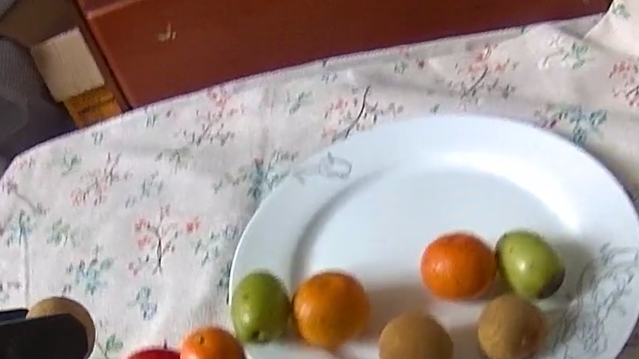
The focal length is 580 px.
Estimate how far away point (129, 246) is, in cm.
37.0
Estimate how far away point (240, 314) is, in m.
0.25
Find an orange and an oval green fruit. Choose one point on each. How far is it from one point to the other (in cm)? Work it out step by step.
Orange: pixel (330, 302), depth ≈ 24.3 cm
Oval green fruit: pixel (261, 298), depth ≈ 25.0 cm
Gap across the image ≈ 2.9 cm
Depth gap = 25.0 − 24.3 = 0.7 cm
Straight-line distance = √(gap across the image² + depth gap²) = √(2.9² + 0.7²) = 3.0 cm
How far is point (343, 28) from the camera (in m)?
0.40
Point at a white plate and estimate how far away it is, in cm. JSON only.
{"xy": [360, 208], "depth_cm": 31.3}
